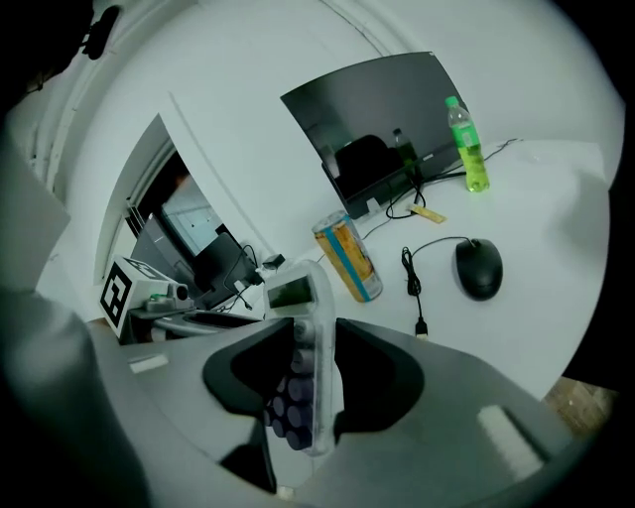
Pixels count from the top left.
Q: Which is nearest the camera out of the calculator at (305, 343) and the surface at (205, 159)?
A: the calculator at (305, 343)
Q: Could you tell me how far apart the surface at (320, 379) and the surface at (205, 159) really are? I need it in mm.
A: 810 mm
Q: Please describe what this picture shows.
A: A gripper holds a pale device with a small screen and dark round buttons in front of a white desk with a monitor, a drink can, a bottle and a black mouse.
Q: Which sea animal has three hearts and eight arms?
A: An octopus
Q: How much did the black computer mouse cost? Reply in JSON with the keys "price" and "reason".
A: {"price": null, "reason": "The price can't be told from the photo."}
Q: Is it the surface at (287, 250) or the surface at (383, 138) that's farther from the camera?
A: the surface at (287, 250)
Q: What's the distance from my viewpoint to the surface at (307, 222)? I need it in mm.
A: 644 mm
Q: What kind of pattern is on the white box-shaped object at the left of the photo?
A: Black and white square markers
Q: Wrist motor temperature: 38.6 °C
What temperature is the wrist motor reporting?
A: The wrist motor is reporting 38.6 °C.
